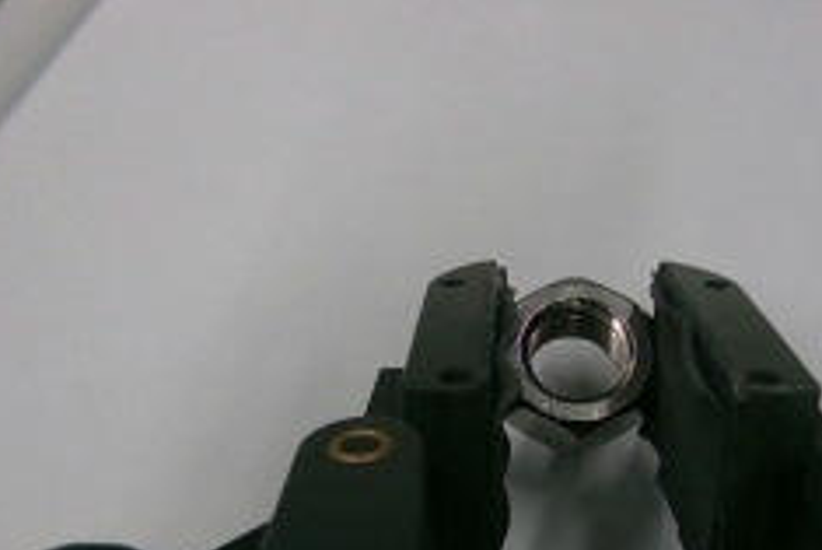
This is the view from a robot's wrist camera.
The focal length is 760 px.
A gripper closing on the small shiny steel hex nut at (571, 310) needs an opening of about 1.8 cm.
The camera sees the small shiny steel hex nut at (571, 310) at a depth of 10.3 cm.
